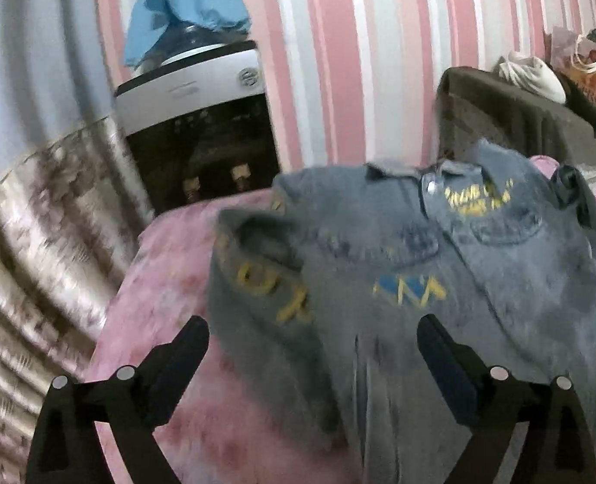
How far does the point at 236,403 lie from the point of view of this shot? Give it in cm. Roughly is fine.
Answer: I'd say 20 cm.
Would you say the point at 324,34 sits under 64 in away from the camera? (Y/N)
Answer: Y
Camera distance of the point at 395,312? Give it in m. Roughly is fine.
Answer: The camera is 0.23 m from the point at 395,312.
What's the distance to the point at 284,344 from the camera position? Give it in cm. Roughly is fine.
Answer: 22 cm from the camera.
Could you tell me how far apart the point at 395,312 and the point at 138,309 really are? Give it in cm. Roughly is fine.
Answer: Somewhere around 31 cm.
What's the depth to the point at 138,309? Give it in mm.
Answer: About 302 mm from the camera.
